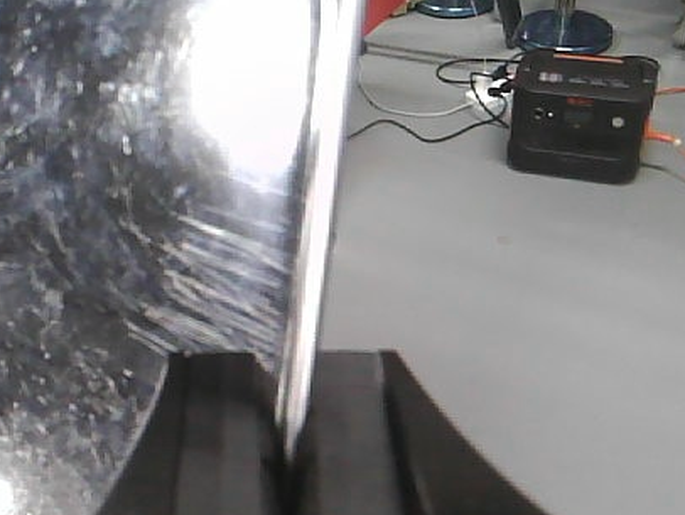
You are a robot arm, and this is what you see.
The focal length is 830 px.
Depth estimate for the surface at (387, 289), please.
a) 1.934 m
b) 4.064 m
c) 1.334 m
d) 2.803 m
a
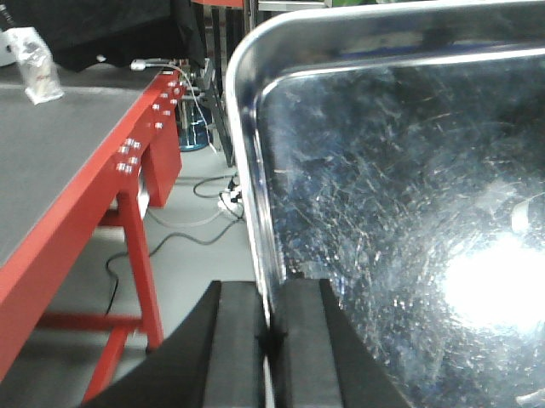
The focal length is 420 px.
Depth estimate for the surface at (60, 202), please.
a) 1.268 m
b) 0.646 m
b
